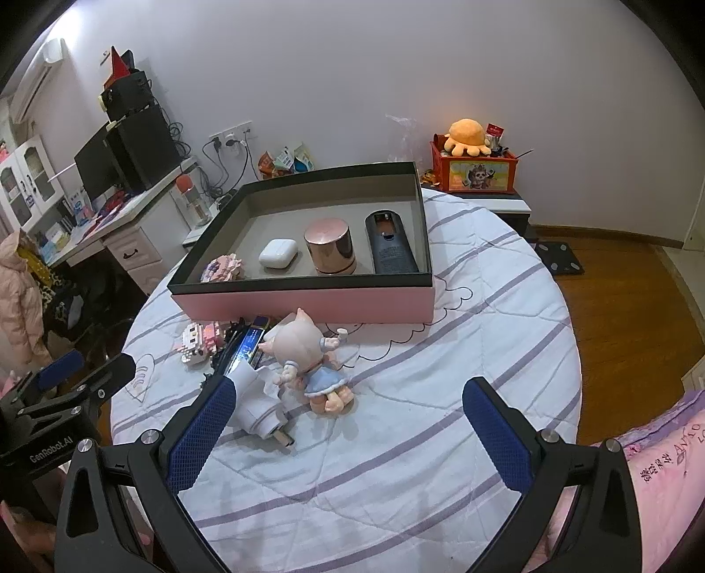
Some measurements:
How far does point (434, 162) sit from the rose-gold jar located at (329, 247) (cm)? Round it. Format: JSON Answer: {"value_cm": 102}
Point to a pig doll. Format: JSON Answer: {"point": [309, 353]}
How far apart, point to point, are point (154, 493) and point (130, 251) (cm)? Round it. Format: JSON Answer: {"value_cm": 127}
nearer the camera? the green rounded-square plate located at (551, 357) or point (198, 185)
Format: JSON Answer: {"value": null}
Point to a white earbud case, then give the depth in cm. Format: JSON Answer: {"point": [278, 252], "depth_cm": 31}
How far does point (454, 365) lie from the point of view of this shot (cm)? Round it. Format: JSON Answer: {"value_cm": 21}
